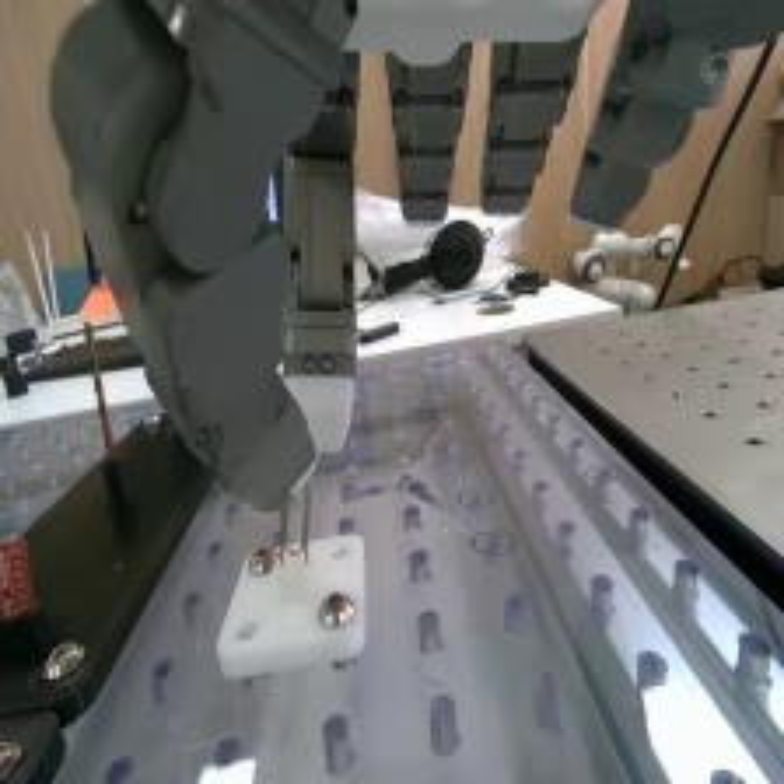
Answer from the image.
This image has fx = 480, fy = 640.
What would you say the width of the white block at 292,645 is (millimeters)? Approximately 39 mm.
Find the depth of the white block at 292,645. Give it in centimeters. Approximately 12.4 cm.
